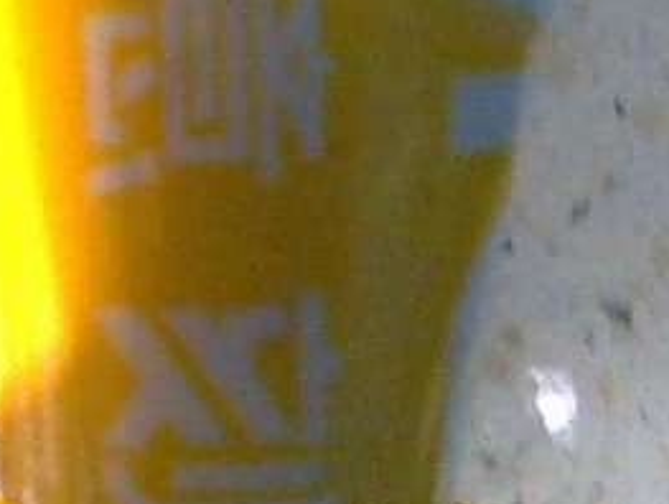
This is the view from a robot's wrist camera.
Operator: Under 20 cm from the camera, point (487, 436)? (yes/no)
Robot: yes
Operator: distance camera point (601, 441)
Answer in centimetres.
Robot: Roughly 12.5 cm from the viewpoint.
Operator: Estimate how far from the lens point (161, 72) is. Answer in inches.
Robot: 2.1 in, roughly.
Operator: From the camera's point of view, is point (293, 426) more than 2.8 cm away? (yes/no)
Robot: yes
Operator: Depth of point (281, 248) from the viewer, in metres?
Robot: It's roughly 0.057 m from the lens.
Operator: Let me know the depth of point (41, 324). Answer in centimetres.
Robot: Depth: 5.9 cm.
